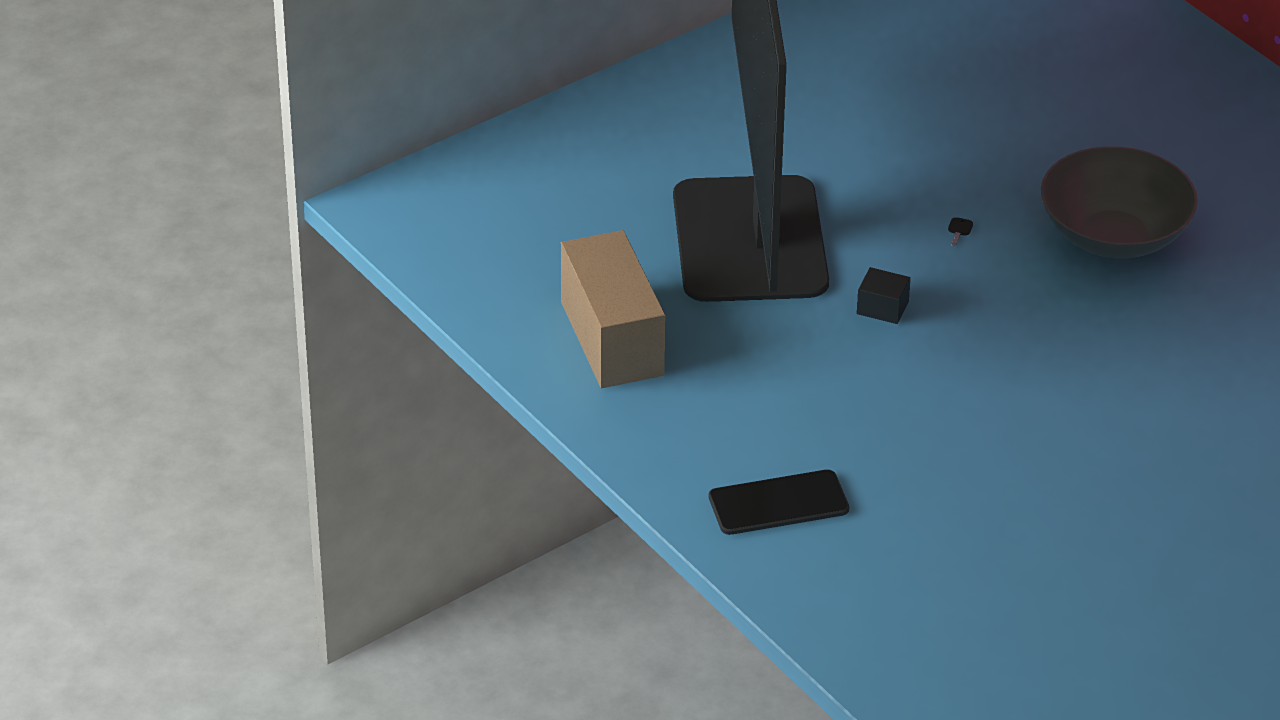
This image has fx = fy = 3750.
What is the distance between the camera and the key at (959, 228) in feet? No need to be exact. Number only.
15
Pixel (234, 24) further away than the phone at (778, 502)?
Yes
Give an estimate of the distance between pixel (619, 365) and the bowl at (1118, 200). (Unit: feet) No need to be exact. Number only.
2
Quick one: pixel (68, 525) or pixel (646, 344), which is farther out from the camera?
pixel (68, 525)
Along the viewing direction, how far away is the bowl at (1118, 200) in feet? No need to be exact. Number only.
15
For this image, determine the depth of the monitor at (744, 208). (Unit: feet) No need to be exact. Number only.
15
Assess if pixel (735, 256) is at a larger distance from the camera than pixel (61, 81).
No
